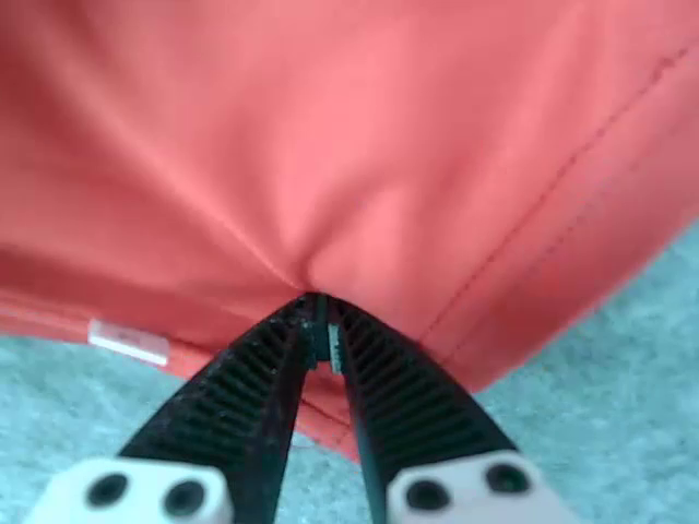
Query: From the camera, how far is the spot at (223, 443) in m? No need to be exact. Digits only.
Result: 0.09
Query: From where this photo was taken, how far away is the spot at (446, 394) in m? No need to be exact. Digits only.
Result: 0.09
Query: How far would I have to move to get from the spot at (293, 231) to the spot at (495, 114) in a straight line in m? No need to be exact. Digits only.
Result: 0.05
Query: depth of the spot at (42, 106)
Report lengths in m. No need to be exact. Digits only.
Result: 0.11
